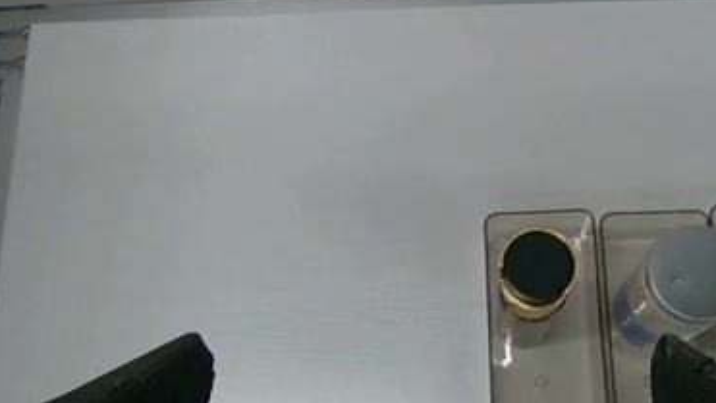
Measured against the claw, the grey lid located at (x=695, y=268) lies right.
In the pointing direction, the distance still to close between the jaws and the grey lid located at (x=695, y=268) is 19cm.
